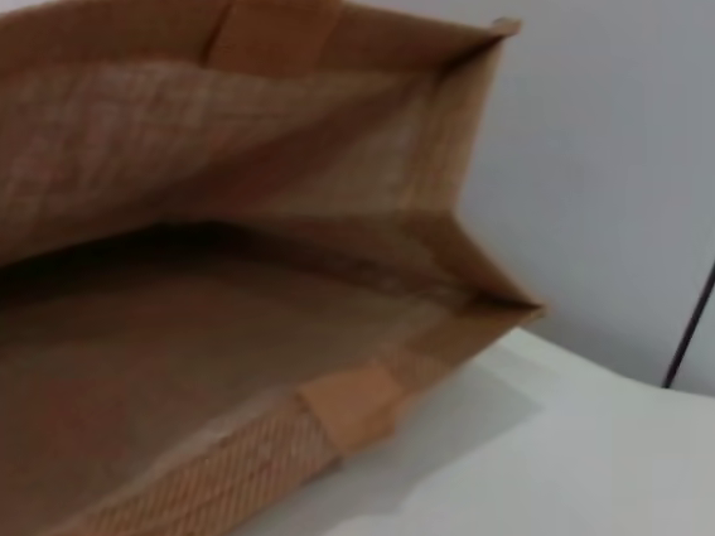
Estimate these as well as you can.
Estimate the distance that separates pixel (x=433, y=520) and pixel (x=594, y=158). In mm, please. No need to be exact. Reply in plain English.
A string stretched from pixel (x=433, y=520) to pixel (x=594, y=158) would measure 218 mm.
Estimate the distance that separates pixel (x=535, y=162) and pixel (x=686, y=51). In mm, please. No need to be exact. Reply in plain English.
A string stretched from pixel (x=535, y=162) to pixel (x=686, y=51) would measure 93 mm.
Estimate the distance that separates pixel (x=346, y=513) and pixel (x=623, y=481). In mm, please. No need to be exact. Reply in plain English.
A string stretched from pixel (x=346, y=513) to pixel (x=623, y=481) would measure 119 mm.
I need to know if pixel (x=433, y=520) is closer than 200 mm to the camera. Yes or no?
No.
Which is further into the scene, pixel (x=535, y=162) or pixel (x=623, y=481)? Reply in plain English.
Of pixel (x=535, y=162) and pixel (x=623, y=481), the one with the larger depth is pixel (x=535, y=162).
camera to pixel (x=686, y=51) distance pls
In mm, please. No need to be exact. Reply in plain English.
The range from the camera to pixel (x=686, y=51) is 360 mm.
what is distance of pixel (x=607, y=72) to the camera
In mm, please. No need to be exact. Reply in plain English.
The distance from the camera to pixel (x=607, y=72) is 385 mm.
